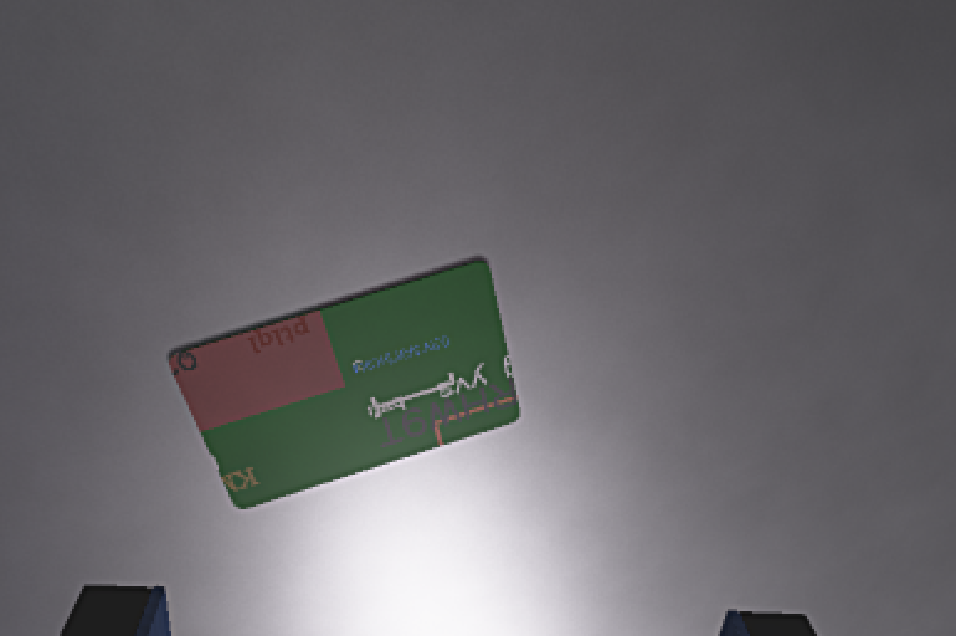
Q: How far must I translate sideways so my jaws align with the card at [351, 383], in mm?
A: 21 mm to the left, roughly.
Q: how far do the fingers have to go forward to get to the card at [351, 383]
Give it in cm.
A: Approximately 8.9 cm.
